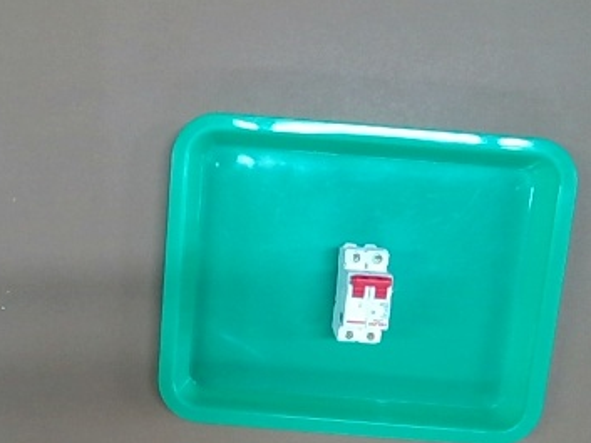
(1) To put the green tray at (191,285) dead centre, is aiming the camera a bit more to the left the correct fix?
Solution: yes
(2) Were the photo reflected across its horizontal midline, where would the green tray at (191,285) end up, right or left?
Solution: left
